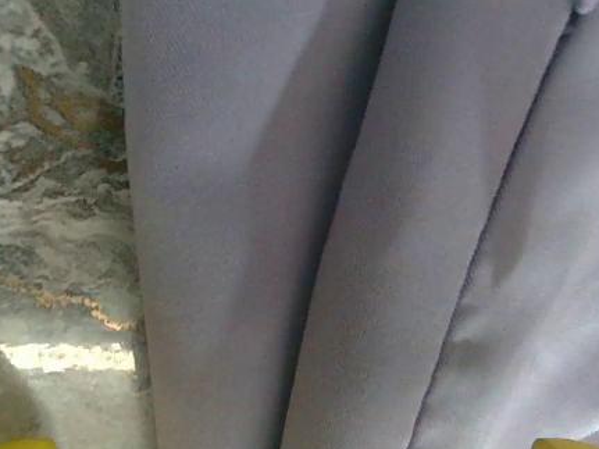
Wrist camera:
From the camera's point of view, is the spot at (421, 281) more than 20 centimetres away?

No.

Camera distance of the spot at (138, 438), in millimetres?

Around 99 millimetres.

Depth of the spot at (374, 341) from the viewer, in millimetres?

Around 88 millimetres.

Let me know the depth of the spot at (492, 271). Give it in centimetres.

Around 10.2 centimetres.

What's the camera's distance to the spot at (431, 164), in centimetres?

Around 8.2 centimetres.

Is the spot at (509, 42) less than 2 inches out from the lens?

No.

